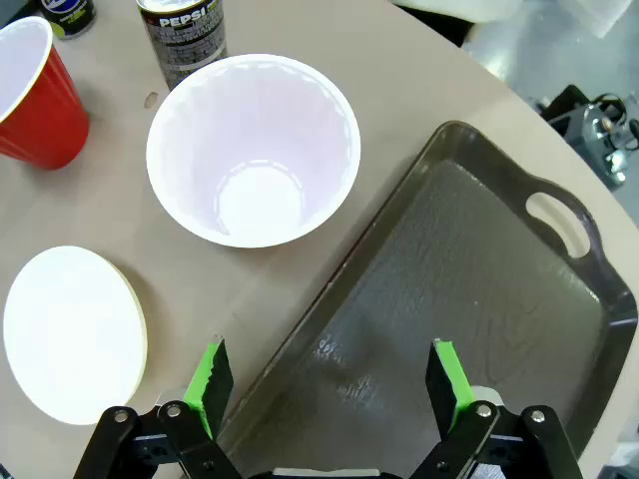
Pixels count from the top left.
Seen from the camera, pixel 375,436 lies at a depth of 24.3 cm.
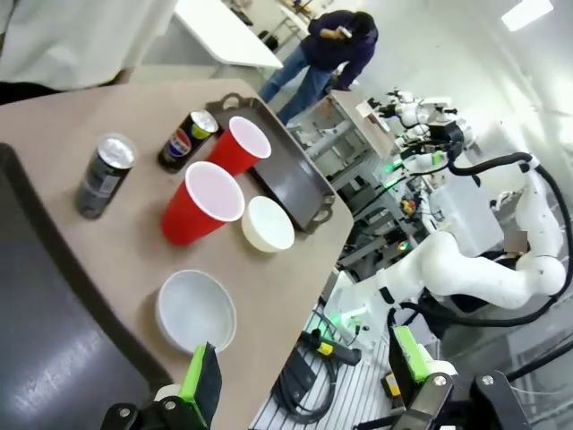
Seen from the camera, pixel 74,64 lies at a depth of 40.3 cm.
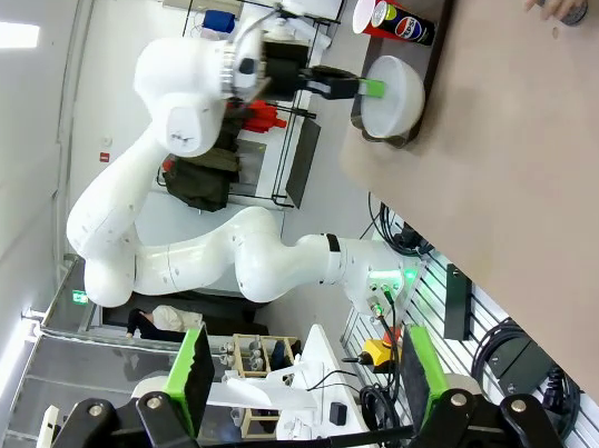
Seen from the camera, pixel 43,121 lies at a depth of 313.3 cm.
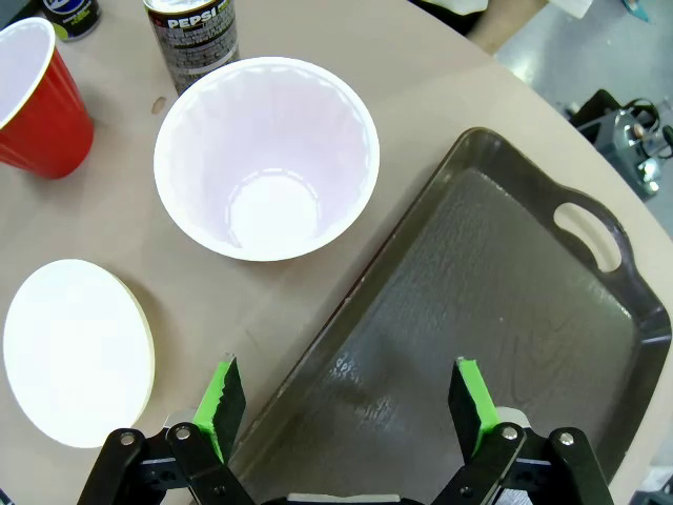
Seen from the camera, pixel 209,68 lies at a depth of 21.3 cm.
